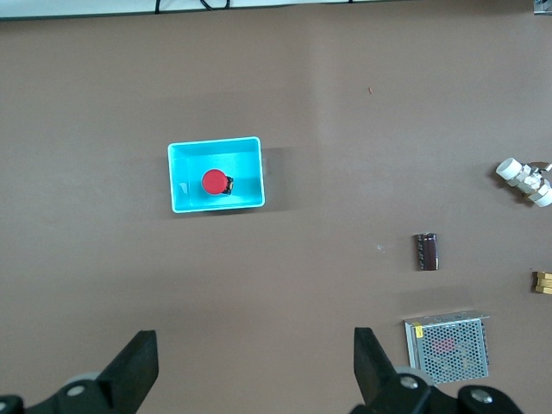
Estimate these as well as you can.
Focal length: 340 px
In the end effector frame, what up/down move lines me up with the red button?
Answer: Shift 0.08 m up to line up.
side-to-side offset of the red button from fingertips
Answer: Probably 0.09 m to the left.
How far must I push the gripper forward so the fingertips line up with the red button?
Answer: About 0.35 m along the axis.
